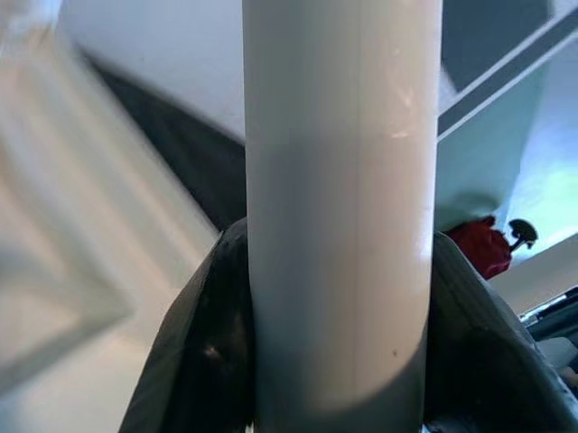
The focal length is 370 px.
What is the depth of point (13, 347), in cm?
17.8
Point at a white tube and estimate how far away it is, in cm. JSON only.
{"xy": [341, 72], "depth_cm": 5.5}
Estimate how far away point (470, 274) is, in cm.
6.3
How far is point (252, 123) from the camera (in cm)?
6.2
